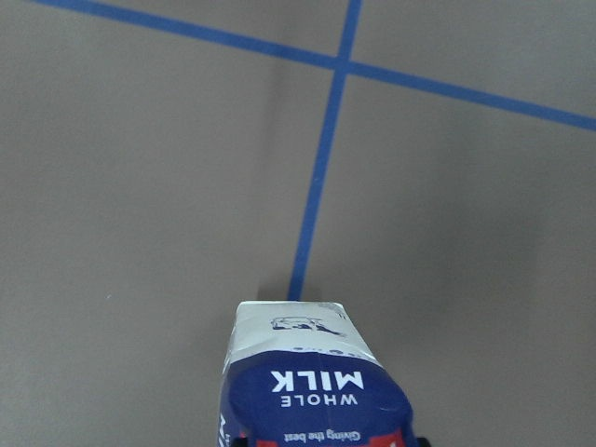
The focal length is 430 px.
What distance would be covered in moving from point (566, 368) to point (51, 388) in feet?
1.281

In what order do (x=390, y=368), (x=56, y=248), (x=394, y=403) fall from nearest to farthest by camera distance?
1. (x=394, y=403)
2. (x=56, y=248)
3. (x=390, y=368)

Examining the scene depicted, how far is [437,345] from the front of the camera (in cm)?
33.4

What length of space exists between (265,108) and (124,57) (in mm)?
107

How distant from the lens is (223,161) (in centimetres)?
31.8

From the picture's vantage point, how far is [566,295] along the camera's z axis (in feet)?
1.131

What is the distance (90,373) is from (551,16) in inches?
17.54

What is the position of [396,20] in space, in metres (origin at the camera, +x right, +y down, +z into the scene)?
(0.075, -0.157, 0.331)

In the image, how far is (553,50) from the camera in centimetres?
34.5

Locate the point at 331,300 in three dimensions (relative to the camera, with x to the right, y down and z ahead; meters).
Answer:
(0.025, 0.056, 0.326)

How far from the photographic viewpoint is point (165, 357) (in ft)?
1.027

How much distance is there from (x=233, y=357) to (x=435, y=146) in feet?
0.756

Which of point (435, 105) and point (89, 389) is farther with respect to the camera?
point (435, 105)

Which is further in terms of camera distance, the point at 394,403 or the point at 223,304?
the point at 223,304

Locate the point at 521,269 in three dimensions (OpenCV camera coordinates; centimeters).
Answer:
(17.5, 3.4, 34.1)

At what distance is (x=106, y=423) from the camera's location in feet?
1.012

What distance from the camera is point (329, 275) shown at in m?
0.326

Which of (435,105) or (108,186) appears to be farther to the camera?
(435,105)

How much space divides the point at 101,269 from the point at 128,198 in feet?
0.176

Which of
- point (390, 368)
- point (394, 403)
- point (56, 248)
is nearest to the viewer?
point (394, 403)

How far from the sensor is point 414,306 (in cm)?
33.2

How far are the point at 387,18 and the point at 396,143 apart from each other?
9.6 cm

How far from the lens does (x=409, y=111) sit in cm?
33.3
